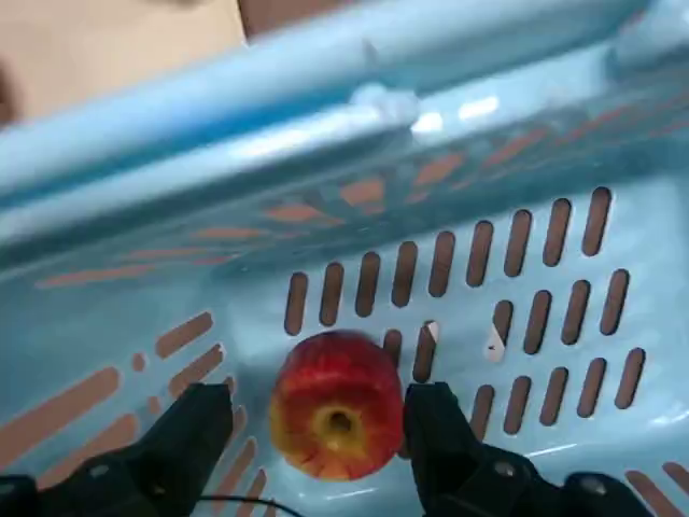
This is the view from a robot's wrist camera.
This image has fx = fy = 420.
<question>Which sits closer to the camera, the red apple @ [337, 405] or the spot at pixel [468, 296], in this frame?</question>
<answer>the red apple @ [337, 405]</answer>
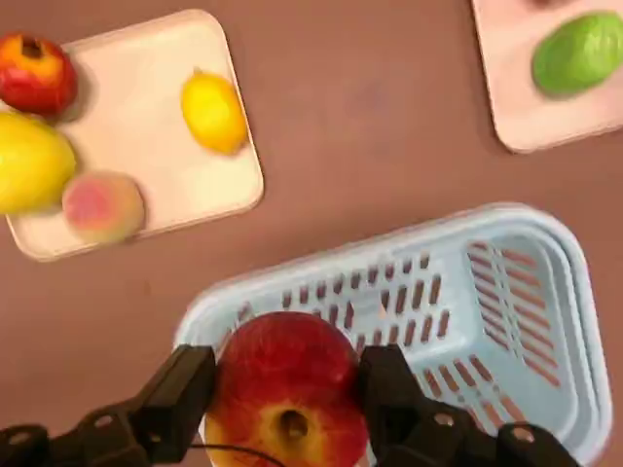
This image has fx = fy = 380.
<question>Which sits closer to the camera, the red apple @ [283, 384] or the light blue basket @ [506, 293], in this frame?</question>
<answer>the red apple</answer>
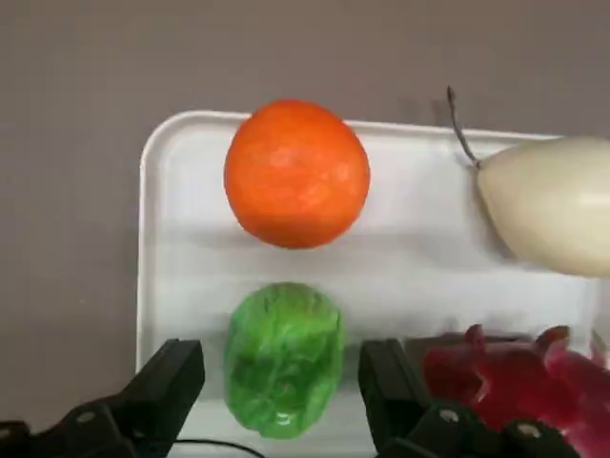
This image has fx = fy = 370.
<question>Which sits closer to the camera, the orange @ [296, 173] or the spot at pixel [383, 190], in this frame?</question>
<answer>the orange @ [296, 173]</answer>
